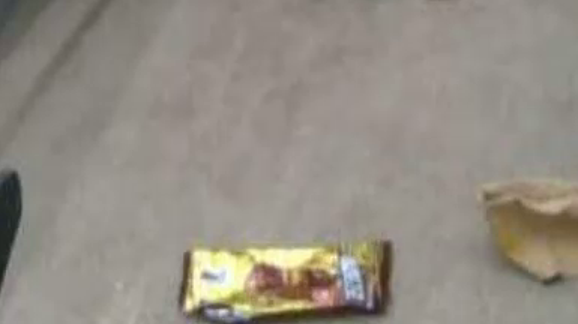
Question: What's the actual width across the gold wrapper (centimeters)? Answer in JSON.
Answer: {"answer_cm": 6}

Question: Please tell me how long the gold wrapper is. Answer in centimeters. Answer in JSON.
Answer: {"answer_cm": 20}

